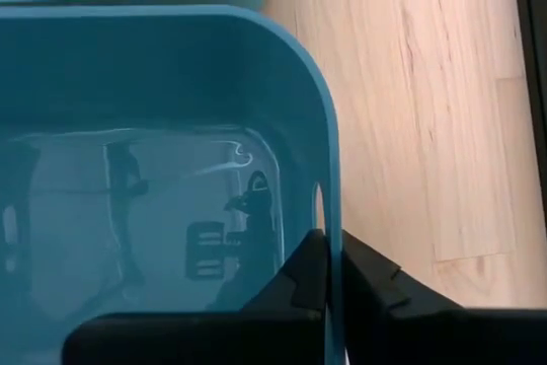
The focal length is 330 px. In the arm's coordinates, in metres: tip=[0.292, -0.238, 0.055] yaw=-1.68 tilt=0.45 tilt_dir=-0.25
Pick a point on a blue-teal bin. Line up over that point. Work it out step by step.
Blue-teal bin: at (153, 148)
Going straight down, the gripper lands at: (307, 231)
Gap right in the image ≈ -0.075 m
Gap up in the image ≈ 0.040 m
Image right, in the arm's axes = (cos(yaw), sin(yaw)) = (cos(-1.68), sin(-1.68)) = (-0.109, -0.994)
Image up, in the arm's axes = (-sin(yaw), cos(yaw)) = (0.994, -0.109)
Move = gap right × image right + gap up × image up = -0.075 × (-0.109, -0.994) + 0.040 × (0.994, -0.109) = (0.048, 0.070) m
Goal = tip + move = (0.292, -0.238) + (0.048, 0.070) = (0.340, -0.168) m
Length of the move = √(0.048² + 0.070²) = 0.085 m
Already lined up (within 0.02 m)? 0.085 ≥ 0.02, so no
